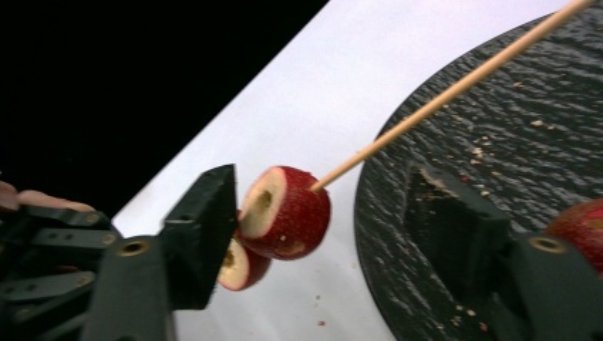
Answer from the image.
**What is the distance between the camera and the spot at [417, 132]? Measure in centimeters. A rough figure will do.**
18 cm.

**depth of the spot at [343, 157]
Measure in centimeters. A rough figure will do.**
Somewhere near 24 cm.

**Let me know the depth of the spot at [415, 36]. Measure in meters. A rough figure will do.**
0.29 m, roughly.

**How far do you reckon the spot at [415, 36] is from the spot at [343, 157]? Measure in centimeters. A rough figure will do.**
Around 14 cm.

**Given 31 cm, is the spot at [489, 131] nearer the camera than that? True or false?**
true

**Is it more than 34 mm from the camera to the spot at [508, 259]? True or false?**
true

